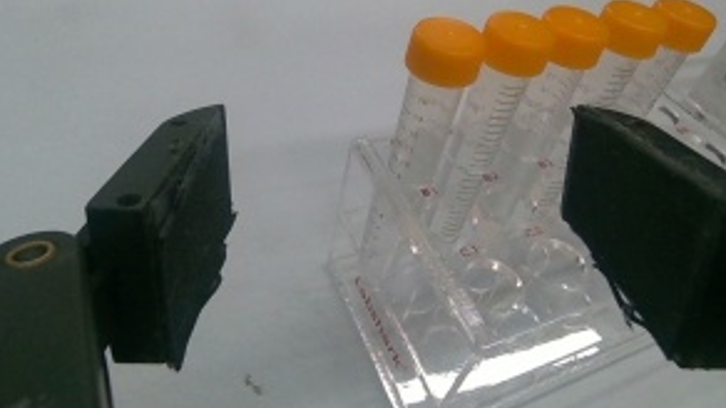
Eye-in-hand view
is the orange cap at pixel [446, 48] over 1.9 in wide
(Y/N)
N
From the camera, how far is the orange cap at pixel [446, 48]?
5.6 in
